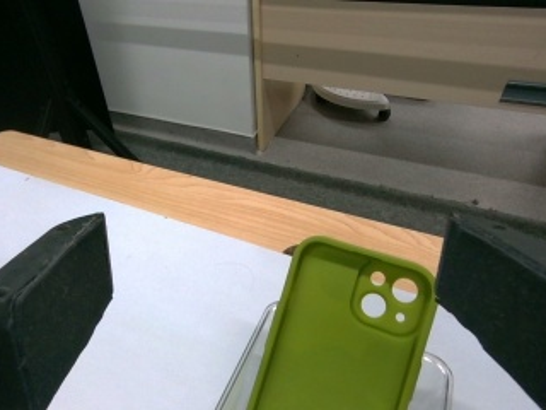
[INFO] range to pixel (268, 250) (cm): 34.7
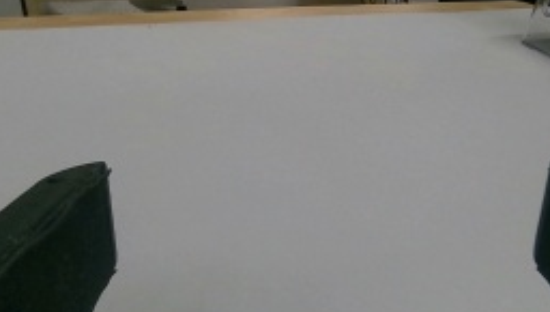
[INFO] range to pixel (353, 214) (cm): 23.9
